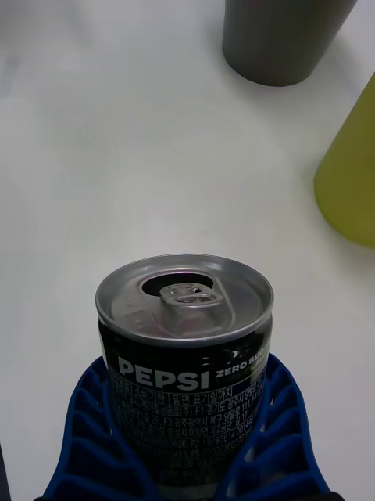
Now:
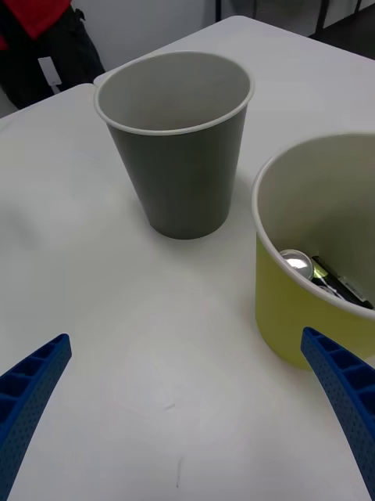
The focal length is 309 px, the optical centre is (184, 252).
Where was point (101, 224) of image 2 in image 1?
[170, 39]
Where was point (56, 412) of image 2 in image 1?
[94, 203]
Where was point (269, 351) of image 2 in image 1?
[321, 214]
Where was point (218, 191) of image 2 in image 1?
[331, 19]
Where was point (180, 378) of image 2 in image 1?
[225, 210]
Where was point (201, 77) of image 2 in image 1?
out of view
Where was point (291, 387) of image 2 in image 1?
[334, 250]
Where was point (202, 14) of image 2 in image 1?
out of view
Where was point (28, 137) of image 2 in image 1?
out of view
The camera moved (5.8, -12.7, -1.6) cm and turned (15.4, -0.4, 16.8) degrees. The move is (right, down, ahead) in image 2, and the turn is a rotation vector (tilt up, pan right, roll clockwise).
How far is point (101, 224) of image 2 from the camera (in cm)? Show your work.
Match in image 1: (170, 39)
Lens distortion: too large to triangulate
Depth ≈ 56.7 cm
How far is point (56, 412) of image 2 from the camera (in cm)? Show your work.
Match in image 1: (94, 203)
Lens distortion: small
Corrected for the turn = (94, 203) rotated by (-15.4, 0.4, -16.8) degrees = (98, 313)
Disparity in y = 313 − 412 = -99 px
Pixels from centre = 313 − 252 = 61 px
Depth = (focal length × move down − pixels from centre × move ahead) / disparity = (309 × (-12.7) − 61 × (-1.6)) / (-99) = (-3924.3 − (-97.6)) / (-99) = -3826.7 / (-99) = 38.7 cm
